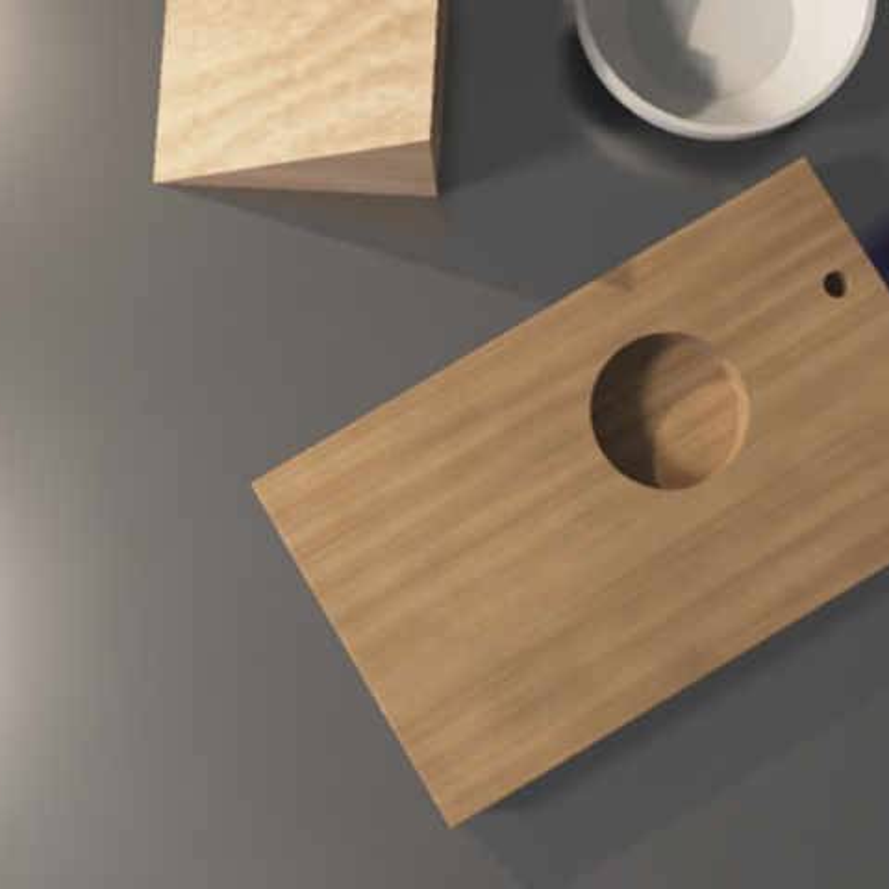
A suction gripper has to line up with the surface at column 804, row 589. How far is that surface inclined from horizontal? approx. 0 degrees
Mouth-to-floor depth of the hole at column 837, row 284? approx. 9 millimeters
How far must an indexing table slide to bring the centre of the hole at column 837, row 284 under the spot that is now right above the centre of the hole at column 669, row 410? approx. 58 millimeters
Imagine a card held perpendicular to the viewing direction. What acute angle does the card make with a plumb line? approx. 86 degrees
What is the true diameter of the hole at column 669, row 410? approx. 43 millimeters
